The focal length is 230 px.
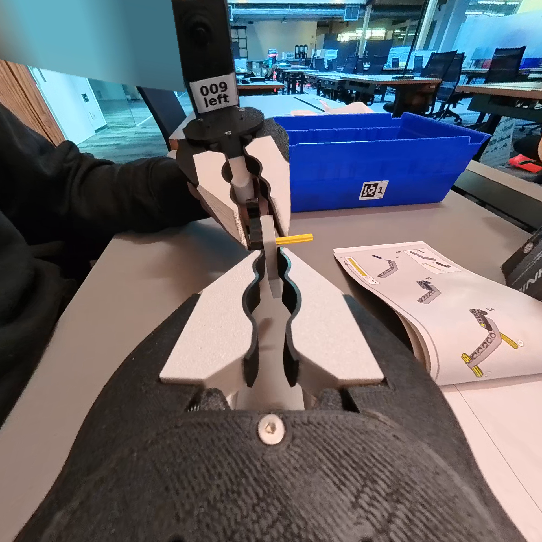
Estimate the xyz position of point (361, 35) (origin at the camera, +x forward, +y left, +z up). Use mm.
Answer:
(4970, -1977, 5143)

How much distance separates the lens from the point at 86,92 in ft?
12.094

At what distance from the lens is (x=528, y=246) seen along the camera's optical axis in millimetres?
235

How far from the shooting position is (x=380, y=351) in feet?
0.234

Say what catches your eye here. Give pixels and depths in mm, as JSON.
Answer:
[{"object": "grey lego beam", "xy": [270, 264], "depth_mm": 142}, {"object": "yellow axle", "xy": [294, 239], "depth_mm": 144}, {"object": "black beam", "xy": [254, 225], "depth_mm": 145}]

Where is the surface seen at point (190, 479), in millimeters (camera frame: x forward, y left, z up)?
(43, 15, -39)

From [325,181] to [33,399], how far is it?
0.378m

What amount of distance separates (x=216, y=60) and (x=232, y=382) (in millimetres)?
228

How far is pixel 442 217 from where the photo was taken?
0.354 meters

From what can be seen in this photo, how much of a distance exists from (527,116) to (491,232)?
5.978 ft

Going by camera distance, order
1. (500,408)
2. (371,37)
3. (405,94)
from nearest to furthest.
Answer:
(500,408) → (405,94) → (371,37)

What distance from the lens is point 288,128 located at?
46.2 cm

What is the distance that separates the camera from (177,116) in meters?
1.161

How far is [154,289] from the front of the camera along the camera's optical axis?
0.244 metres

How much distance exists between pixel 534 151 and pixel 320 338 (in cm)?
250.2

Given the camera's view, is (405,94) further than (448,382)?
Yes

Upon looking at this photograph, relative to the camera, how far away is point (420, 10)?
4.679 metres

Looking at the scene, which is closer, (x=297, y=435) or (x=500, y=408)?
(x=297, y=435)
